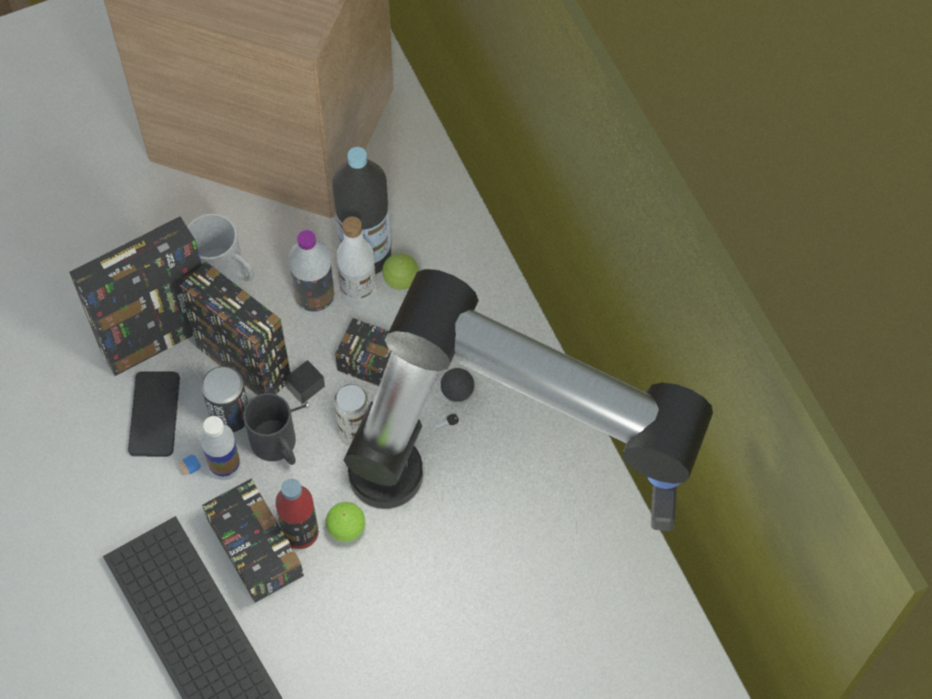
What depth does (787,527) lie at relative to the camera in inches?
98.72

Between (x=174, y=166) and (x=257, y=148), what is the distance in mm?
227

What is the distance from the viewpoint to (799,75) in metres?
4.207

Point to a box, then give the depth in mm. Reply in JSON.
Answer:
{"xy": [139, 295], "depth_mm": 2766}

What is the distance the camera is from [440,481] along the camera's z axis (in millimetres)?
2846

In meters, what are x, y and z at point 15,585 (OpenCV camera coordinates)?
(-0.708, 0.372, 2.762)

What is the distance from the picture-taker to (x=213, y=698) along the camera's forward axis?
2.665m

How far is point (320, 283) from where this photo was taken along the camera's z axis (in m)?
2.891

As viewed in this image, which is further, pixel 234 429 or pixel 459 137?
pixel 459 137

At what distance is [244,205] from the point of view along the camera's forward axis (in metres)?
3.081

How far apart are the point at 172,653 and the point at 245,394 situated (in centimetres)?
42.6

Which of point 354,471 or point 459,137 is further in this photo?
point 459,137

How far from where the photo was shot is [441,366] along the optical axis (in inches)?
90.18

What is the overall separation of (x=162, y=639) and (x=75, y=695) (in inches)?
6.11

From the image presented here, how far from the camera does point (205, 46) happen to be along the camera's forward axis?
2731 millimetres

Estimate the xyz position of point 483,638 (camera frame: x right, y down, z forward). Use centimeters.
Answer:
(2.8, 44.9, 272.8)

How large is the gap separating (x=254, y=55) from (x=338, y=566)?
80.9cm
